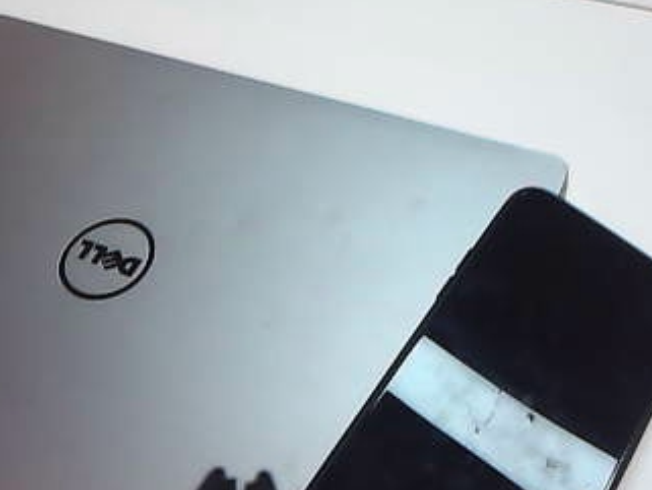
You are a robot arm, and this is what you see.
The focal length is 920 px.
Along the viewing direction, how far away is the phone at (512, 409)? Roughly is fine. 31 centimetres
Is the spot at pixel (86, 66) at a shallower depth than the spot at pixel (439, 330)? nope
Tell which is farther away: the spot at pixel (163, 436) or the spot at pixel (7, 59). the spot at pixel (7, 59)
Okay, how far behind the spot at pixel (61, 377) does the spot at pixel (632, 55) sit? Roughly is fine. 8 centimetres
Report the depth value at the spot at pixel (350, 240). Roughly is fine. 37 centimetres
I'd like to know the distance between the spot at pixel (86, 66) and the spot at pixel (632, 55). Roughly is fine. 27 centimetres
